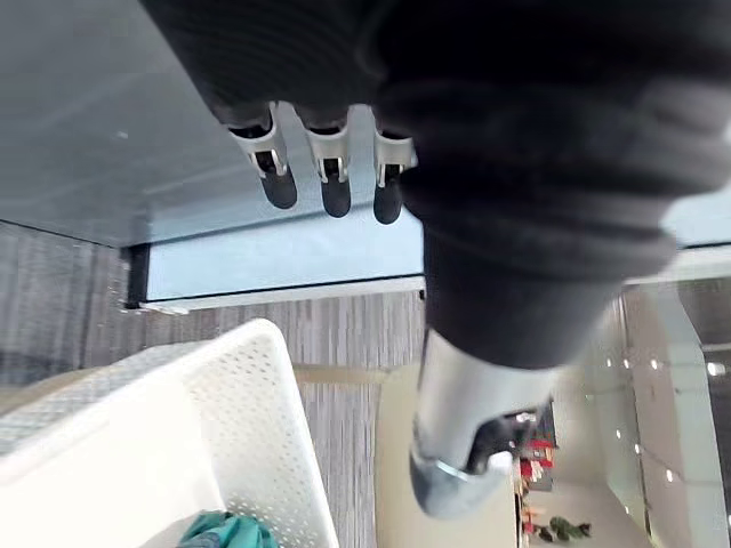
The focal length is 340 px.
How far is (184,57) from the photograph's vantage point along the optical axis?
0.221ft

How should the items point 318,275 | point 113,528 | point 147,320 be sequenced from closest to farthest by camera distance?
point 113,528 → point 318,275 → point 147,320

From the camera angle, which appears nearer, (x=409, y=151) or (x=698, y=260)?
(x=409, y=151)

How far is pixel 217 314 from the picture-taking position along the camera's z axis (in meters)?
0.923

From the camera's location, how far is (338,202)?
0.633ft

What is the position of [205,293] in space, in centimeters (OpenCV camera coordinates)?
(-31.6, 1.6, 65.4)

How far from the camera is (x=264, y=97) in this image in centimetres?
7.3

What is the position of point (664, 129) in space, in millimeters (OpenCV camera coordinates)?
(35, -19, 41)

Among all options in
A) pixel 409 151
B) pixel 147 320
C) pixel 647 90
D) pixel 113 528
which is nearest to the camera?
pixel 647 90

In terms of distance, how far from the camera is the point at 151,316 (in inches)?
30.00

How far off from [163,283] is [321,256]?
1.177 feet

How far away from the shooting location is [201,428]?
34.4 cm

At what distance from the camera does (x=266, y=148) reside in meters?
0.139

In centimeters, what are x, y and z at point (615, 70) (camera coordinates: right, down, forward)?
(2.8, -2.5, 3.9)

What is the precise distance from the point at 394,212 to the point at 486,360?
0.424ft

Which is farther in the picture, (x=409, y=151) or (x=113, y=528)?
(x=113, y=528)

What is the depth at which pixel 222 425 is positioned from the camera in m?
0.335

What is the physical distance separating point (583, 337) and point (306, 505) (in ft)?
1.202

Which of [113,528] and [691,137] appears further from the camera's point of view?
[113,528]

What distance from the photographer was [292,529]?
0.355 meters

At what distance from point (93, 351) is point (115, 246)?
0.207 metres

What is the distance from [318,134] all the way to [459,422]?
0.111m

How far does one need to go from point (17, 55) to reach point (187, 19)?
26.6 centimetres
